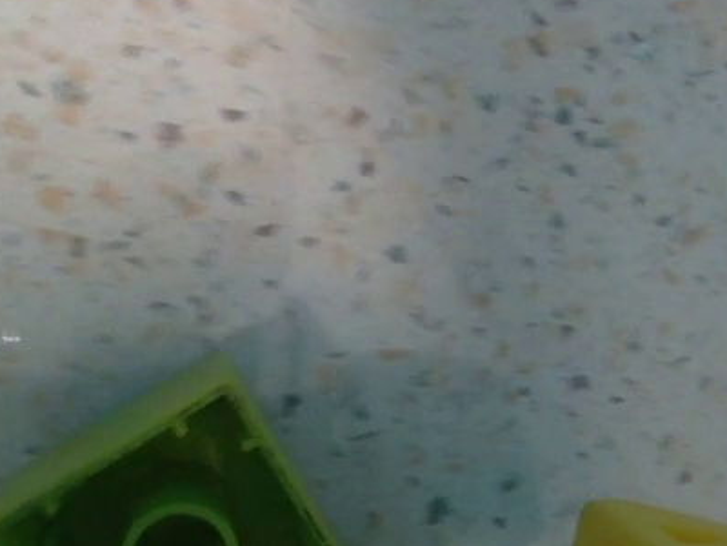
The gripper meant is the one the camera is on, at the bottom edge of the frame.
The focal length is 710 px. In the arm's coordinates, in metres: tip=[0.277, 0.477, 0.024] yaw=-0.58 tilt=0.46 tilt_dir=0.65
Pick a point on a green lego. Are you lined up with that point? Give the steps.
Green lego: at (166, 545)
Going straight down, the gripper lands at: (283, 518)
Gap right in the picture ≈ -0.016 m
Gap up in the picture ≈ -0.003 m
Picture right, in the arm's axes = (cos(yaw), sin(yaw)) = (cos(-0.58), sin(-0.58)) = (0.836, -0.548)
Picture up, in the arm's axes = (-sin(yaw), cos(yaw)) = (0.548, 0.836)
Move = gap right × picture right + gap up × picture up = -0.016 × (0.836, -0.548) + (-0.003) × (0.548, 0.836) = (-0.015, 0.006) m
Goal = tip + move = (0.277, 0.477) + (-0.015, 0.006) = (0.262, 0.483) m
Distance to move = √((-0.015)² + 0.006²) = 0.016 m
Lined up (within 0.02 m)? 0.016 < 0.02, so yes
